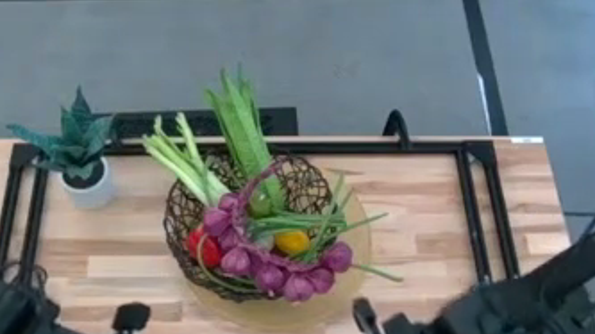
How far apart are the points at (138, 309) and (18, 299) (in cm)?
16.7
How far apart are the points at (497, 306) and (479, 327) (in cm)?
3.7
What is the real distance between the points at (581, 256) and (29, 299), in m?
0.684
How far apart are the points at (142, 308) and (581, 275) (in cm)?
57.2
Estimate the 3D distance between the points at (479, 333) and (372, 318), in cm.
15.0
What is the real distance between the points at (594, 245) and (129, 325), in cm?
60.7
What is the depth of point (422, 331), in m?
0.744
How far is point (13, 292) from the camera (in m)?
0.682
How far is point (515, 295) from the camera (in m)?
0.743
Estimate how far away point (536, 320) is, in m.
0.882
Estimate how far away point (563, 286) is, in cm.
71.8
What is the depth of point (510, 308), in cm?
74.4
